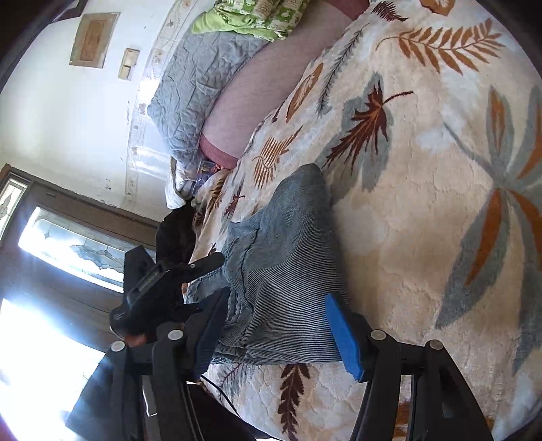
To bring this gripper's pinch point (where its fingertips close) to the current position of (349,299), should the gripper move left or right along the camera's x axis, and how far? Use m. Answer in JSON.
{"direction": "right", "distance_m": 0.054}

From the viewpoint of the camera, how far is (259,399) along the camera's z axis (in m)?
0.186

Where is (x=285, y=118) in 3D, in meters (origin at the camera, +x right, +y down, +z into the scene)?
(0.023, -0.254, 0.388)

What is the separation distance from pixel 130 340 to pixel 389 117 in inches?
13.83

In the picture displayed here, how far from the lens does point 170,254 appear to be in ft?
2.491

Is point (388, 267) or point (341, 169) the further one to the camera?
point (341, 169)

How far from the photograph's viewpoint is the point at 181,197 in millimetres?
869

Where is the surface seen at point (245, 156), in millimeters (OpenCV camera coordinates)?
(-83, -236, 559)

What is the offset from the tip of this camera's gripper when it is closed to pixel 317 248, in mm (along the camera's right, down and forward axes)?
(31, -30, 28)

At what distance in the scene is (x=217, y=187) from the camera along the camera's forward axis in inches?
29.03

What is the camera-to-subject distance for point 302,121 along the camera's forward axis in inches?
12.50

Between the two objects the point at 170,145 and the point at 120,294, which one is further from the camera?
the point at 120,294

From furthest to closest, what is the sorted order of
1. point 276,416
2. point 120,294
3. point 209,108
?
point 120,294 > point 209,108 > point 276,416

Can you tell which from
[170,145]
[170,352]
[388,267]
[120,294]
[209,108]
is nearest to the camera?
[170,352]

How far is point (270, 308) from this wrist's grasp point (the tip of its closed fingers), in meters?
0.051

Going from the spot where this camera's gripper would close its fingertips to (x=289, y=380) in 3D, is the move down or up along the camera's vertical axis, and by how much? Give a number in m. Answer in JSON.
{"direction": "down", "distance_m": 0.094}

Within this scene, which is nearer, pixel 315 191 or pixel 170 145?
pixel 315 191

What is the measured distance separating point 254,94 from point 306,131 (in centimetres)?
35.3

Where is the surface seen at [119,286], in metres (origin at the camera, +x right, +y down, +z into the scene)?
(-0.989, 0.299, 1.035)

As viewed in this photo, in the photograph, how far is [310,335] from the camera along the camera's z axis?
0.430 ft

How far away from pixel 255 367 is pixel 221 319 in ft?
0.499

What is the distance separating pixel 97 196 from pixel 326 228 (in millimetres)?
1688

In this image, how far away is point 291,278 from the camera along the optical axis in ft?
0.524

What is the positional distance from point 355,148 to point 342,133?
3.8cm

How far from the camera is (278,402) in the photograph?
16.1 cm

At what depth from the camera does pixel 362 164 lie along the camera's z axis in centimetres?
17.3

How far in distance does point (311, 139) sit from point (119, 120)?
1134 millimetres
